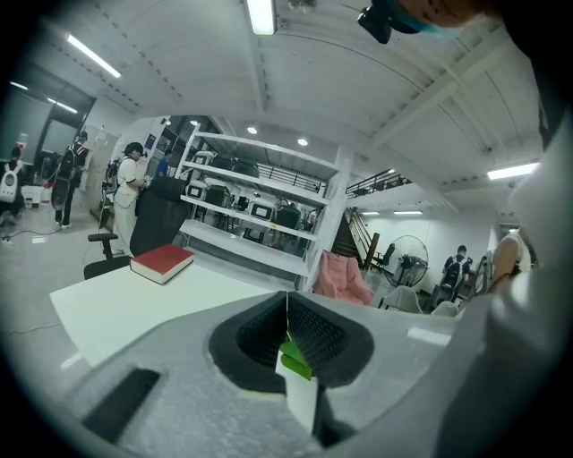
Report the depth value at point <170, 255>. around 0.51 m
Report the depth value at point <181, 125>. around 3.87 m
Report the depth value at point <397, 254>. around 4.00 m
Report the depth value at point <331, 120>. around 1.90 m
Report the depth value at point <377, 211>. around 5.39 m
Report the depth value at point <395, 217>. around 4.56 m
